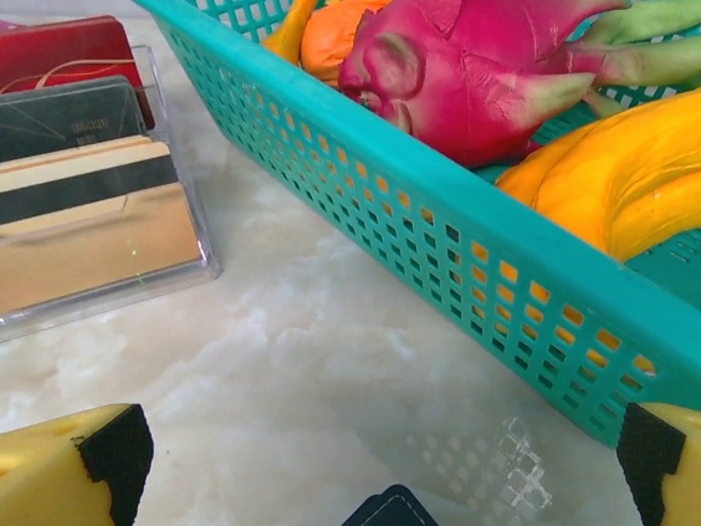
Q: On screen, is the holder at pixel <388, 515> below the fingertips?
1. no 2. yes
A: 2
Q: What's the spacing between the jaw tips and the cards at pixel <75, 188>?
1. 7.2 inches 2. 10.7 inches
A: 1
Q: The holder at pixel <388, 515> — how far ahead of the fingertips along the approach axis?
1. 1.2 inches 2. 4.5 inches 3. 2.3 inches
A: 1
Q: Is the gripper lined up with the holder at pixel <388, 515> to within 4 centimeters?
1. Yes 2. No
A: 2
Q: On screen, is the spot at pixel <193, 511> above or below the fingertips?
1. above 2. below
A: 2
